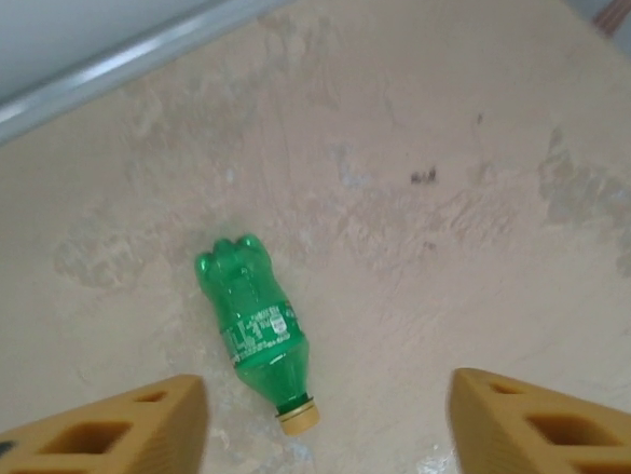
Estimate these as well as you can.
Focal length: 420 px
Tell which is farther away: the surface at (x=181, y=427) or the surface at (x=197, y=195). the surface at (x=197, y=195)
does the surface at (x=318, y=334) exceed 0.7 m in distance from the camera no
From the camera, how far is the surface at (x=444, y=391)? approx. 0.366 m
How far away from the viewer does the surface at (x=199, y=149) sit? approx. 0.426 m
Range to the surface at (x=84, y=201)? approx. 0.401 m
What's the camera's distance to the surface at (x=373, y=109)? approx. 0.455 m
